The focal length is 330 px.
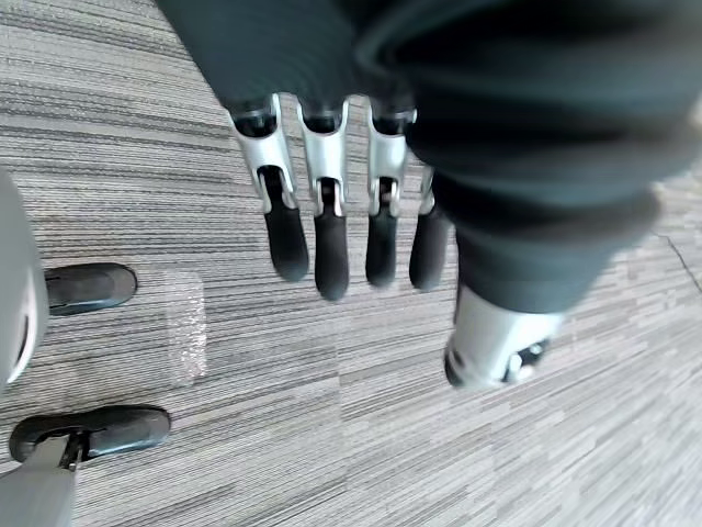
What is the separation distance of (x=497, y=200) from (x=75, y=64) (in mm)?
666

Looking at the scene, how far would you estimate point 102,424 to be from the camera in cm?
48.9

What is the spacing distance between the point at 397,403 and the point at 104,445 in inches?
21.36

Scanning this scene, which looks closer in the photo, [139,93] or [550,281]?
[550,281]

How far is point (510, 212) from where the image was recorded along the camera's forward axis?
0.196 feet

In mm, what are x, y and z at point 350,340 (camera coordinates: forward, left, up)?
(707, 23, -146)

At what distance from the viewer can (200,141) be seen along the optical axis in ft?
1.824

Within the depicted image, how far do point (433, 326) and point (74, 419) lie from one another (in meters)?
0.698

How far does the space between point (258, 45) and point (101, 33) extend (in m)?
0.637

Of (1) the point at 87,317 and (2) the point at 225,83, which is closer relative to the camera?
(2) the point at 225,83

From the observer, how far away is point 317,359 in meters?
0.669

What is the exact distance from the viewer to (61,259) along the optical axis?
0.472 m

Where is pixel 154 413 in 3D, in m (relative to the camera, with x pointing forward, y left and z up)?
(0.522, 0.325, -0.221)

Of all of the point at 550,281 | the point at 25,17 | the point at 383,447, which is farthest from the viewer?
the point at 383,447

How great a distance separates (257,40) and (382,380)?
74.6 cm

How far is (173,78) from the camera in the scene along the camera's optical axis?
0.536m

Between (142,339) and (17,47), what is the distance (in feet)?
1.435

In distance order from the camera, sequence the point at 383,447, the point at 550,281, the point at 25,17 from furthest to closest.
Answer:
the point at 383,447, the point at 25,17, the point at 550,281

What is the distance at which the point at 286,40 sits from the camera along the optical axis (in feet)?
0.211

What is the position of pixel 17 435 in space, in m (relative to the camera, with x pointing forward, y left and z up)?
(0.444, 0.469, -0.222)

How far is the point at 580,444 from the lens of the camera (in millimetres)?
1195

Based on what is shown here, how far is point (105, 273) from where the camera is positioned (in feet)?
1.612

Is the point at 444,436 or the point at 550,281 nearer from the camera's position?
the point at 550,281
